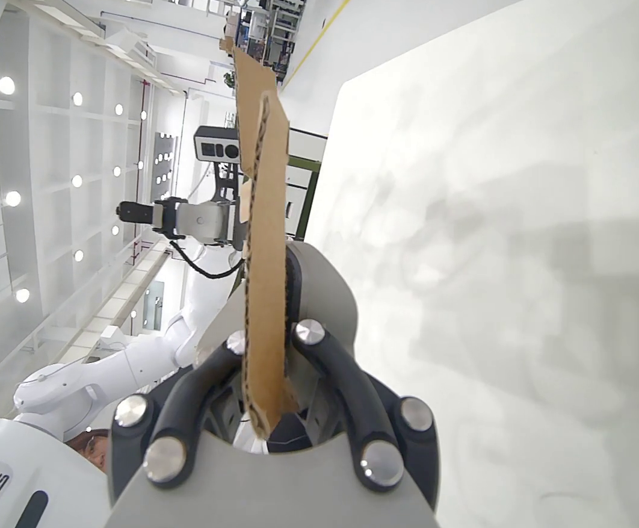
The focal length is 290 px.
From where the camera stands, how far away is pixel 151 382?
0.568 metres

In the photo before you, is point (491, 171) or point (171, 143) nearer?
point (491, 171)

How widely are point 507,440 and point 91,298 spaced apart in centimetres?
702.6

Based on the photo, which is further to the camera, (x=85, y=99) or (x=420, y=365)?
(x=85, y=99)

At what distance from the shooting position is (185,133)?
6.242 metres

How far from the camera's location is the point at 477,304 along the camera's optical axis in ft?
0.784

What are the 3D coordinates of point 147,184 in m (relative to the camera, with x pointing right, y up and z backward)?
(-4.130, 1.916, -6.321)

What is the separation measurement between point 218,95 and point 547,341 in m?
7.460

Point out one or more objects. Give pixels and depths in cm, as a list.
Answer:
- white table [511,257]: 21.6 cm
- brown corrugated carton [262,227]: 8.3 cm

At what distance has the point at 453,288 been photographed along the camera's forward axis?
0.871ft

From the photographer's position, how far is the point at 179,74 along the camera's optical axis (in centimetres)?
588.8

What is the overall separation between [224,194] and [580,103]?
371mm

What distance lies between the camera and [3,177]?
352.6 centimetres

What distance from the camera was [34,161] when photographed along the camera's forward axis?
3.647 m

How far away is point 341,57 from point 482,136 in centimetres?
283.9

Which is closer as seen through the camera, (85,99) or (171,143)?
(85,99)

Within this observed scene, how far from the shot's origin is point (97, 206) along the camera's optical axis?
205.08 inches

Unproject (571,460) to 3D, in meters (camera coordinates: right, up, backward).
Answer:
(0.142, -0.110, -0.159)
